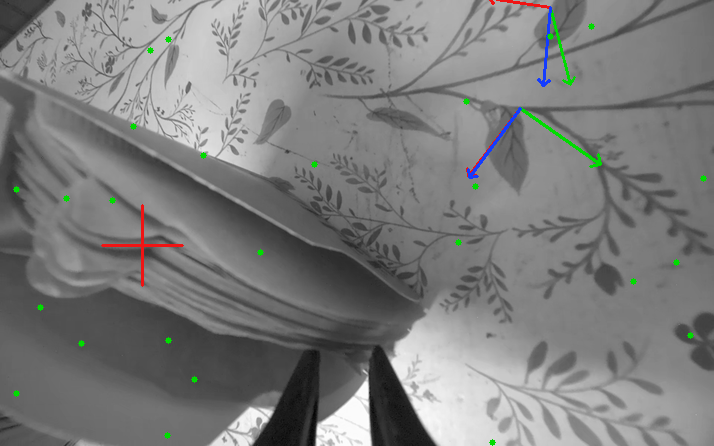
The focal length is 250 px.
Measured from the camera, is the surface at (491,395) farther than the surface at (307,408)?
Yep
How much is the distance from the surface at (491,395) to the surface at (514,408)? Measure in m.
0.009
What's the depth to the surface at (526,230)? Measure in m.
0.106
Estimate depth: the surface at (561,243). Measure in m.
0.101
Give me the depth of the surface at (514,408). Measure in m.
0.106
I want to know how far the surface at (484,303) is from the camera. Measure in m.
0.111
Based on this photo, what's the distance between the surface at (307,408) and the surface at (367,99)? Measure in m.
0.129
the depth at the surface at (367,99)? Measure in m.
0.136
